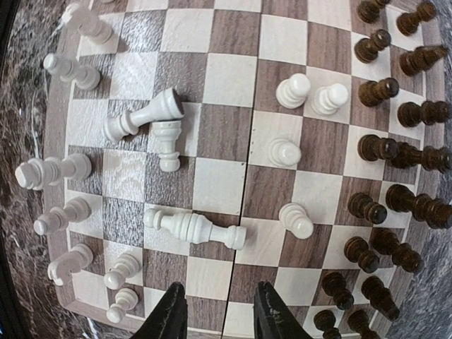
How far off is the white pawn located at (294, 218) from the hand's fingertips?

2.0 in from the fingertips.

Work out how far left or right the checkered wooden board located at (224, 52) is from the claw.

Estimate: 0.1 in right.

would 6 in of forward travel leave the gripper short of the checkered wooden board located at (224, 52)

no

How far is the checkered wooden board located at (224, 52) displaced vertically from the end effector's aim, in the end effector frame?

Roughly 3.7 in up.

